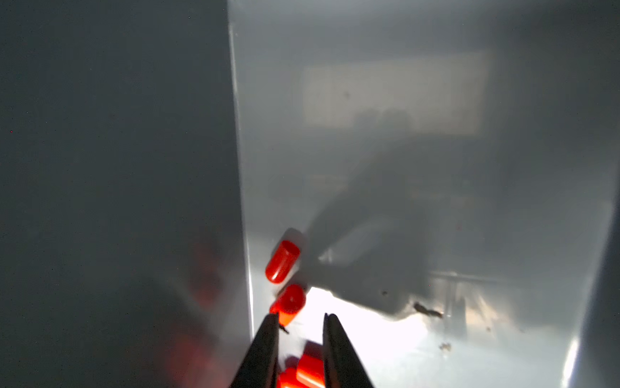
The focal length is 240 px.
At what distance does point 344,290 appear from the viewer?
106 millimetres

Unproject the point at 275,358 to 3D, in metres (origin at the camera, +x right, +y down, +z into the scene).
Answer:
(-0.013, 0.056, 0.088)

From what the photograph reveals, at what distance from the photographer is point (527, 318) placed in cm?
9.0

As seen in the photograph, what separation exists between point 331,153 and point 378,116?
21 mm

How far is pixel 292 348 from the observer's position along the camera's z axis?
12.0 centimetres

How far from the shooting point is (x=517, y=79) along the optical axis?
0.252ft

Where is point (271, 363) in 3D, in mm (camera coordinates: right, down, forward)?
(-12, 49, 74)

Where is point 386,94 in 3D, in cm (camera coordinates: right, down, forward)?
(2.7, -3.4, 8.7)

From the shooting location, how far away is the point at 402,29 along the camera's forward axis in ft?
0.268

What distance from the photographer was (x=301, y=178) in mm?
102

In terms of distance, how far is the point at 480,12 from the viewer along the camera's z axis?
0.076 metres

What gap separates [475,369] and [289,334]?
79mm

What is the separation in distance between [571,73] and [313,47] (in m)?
0.080

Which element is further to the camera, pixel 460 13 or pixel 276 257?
pixel 276 257

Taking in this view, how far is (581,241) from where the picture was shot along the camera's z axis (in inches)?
3.20

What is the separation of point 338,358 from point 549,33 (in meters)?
0.110

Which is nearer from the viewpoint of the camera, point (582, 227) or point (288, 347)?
point (582, 227)

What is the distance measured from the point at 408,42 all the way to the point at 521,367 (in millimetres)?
119

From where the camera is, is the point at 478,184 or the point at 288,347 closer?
the point at 478,184

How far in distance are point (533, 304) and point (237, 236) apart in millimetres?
118

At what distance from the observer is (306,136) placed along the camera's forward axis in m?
0.098

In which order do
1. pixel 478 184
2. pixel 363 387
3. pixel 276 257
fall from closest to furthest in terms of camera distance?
pixel 363 387, pixel 478 184, pixel 276 257

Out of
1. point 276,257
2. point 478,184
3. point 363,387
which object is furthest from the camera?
point 276,257
